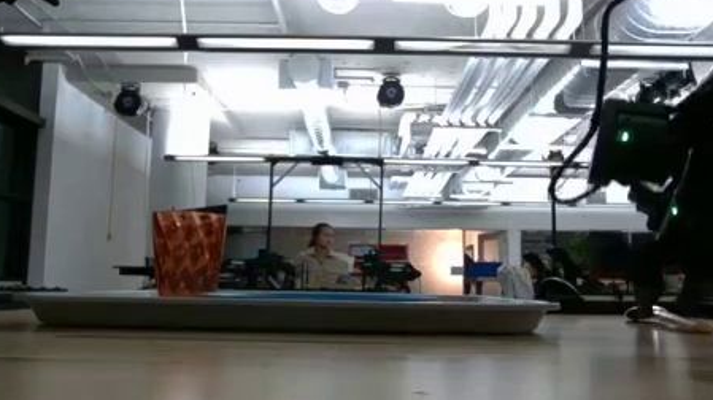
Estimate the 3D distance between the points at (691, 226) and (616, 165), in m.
0.083
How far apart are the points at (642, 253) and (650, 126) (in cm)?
12.6
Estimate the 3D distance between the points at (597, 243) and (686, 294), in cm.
12.9
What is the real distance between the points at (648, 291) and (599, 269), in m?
0.061
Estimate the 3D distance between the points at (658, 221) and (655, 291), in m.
0.067
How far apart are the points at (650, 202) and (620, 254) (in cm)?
7.4
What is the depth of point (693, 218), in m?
0.441
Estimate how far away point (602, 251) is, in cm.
47.7
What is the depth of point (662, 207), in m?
0.489
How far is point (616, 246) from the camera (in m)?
0.481
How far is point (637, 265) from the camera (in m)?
0.470
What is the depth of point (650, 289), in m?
0.488
